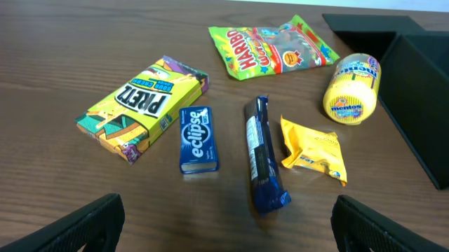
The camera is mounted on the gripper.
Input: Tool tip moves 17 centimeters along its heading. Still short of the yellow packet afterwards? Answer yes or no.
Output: No.
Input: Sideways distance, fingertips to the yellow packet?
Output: Close to 8.6 centimeters right.
